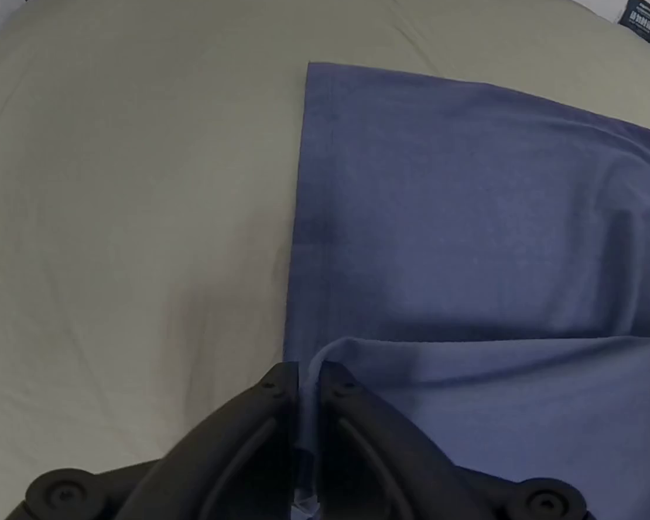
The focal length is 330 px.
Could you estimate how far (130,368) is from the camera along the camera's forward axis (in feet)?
0.45

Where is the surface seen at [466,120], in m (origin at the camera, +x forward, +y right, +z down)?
(0.210, 0.103, -0.098)

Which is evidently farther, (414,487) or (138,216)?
(138,216)

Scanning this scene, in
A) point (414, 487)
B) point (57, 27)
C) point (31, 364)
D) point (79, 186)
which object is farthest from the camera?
point (57, 27)

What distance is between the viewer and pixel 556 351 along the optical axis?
145mm

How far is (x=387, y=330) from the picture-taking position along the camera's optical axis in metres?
0.15

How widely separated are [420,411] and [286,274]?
3.54 inches

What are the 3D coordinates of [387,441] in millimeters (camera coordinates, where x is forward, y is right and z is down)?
(70, 15, 42)

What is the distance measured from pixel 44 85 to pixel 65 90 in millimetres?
49

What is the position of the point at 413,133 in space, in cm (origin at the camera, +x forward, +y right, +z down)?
(20.2, 5.9, -8.2)

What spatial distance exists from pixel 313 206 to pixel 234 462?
0.448 feet

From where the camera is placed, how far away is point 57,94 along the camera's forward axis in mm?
223

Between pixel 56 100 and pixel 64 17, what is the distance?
299 mm

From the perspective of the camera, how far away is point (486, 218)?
0.18 metres

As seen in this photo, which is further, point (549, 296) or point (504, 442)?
point (549, 296)

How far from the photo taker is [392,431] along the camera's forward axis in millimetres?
73

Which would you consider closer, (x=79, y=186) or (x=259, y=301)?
(x=259, y=301)

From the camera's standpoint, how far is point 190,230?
169 millimetres

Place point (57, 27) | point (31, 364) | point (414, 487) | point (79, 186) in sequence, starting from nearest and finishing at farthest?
point (414, 487), point (31, 364), point (79, 186), point (57, 27)

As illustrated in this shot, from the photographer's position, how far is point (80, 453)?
0.11m

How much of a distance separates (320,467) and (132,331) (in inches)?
4.33

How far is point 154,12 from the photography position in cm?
29.9
